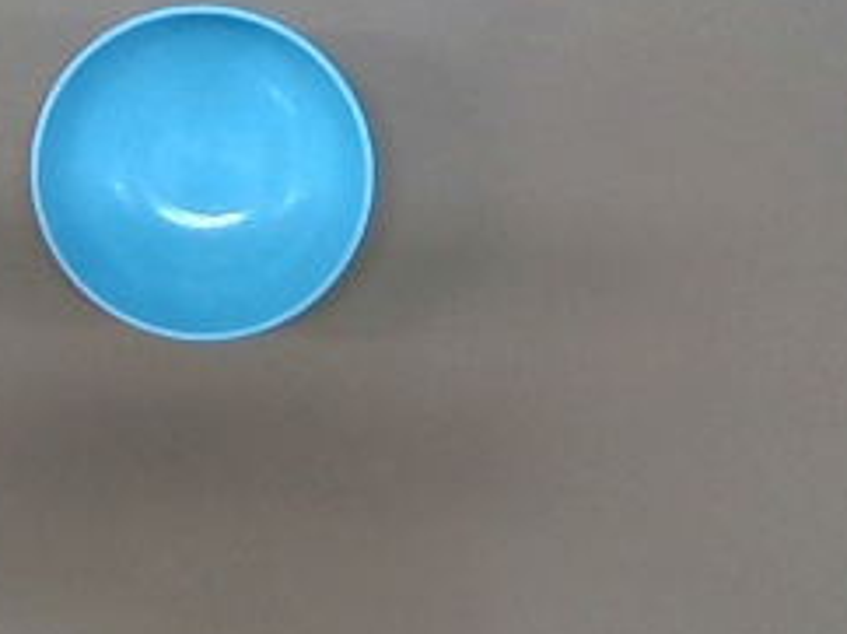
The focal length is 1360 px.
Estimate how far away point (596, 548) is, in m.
0.629
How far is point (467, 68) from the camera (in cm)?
58.1
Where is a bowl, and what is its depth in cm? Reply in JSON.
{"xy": [201, 141], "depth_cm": 57.4}
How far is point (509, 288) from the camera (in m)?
0.602
